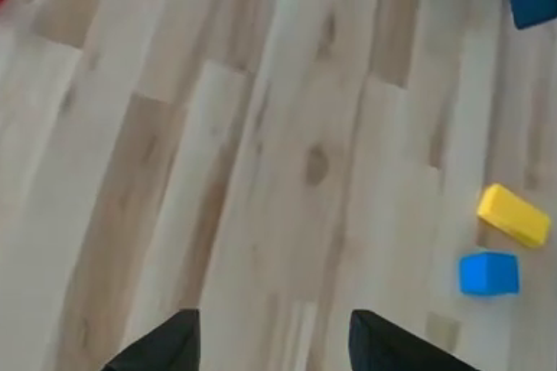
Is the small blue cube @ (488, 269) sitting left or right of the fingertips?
I'm going with right.

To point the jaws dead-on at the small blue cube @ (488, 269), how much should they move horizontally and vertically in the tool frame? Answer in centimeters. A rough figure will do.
To line the gripper up with the small blue cube @ (488, 269) in its own frame, it should move 19 cm to the right and 8 cm down.

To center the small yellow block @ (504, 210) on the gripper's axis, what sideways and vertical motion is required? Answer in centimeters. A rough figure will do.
Shift 22 cm to the right and 5 cm down.

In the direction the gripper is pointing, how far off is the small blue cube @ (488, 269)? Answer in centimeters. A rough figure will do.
It's 25 cm.

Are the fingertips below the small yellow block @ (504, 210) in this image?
Yes.

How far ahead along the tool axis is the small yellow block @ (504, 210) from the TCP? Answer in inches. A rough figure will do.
12 in forward.

